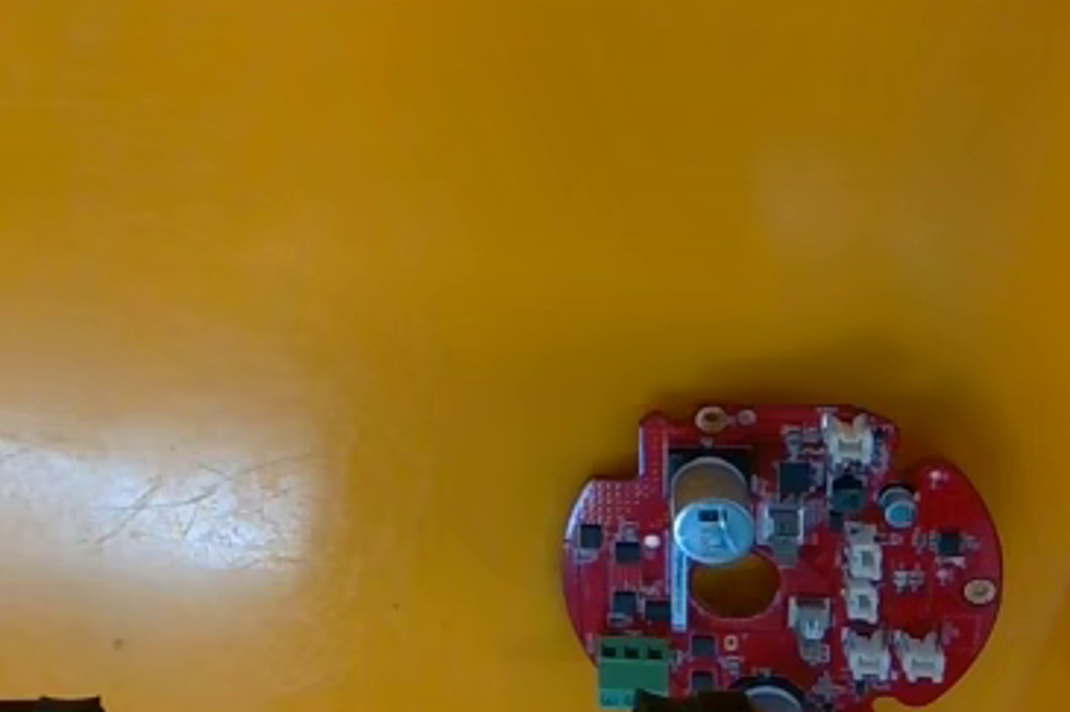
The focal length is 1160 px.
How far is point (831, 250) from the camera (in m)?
0.230
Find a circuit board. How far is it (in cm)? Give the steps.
Pixel: (784, 590)
Endpoints: (576, 503), (982, 646)
Apparent size = sqrt((982 - 576)^2 + (646 - 503)^2) = 430 px
True size: about 9.2 cm
Depth = focal length * true size / apparent size = 1160 * 9.2 / 430 = 24.8 cm
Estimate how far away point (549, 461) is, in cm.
24.9
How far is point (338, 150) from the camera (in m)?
0.224
